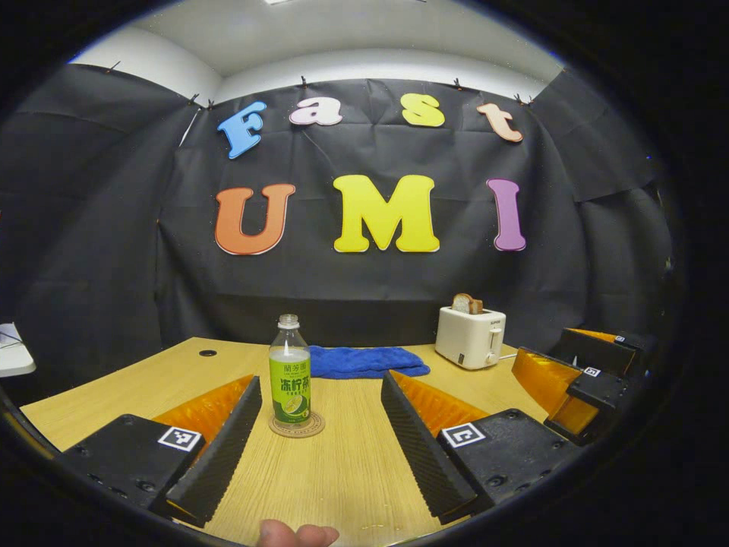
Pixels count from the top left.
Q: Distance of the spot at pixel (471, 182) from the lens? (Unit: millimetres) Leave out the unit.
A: 767
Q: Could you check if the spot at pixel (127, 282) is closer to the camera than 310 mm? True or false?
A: false
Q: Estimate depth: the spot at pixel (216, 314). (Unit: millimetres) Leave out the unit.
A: 684
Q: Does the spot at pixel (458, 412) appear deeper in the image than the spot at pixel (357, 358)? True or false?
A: false
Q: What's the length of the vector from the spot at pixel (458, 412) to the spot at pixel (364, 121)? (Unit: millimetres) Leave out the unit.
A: 1022
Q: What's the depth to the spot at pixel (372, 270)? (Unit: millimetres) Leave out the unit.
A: 729
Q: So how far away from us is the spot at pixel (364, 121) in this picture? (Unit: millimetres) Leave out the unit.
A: 787
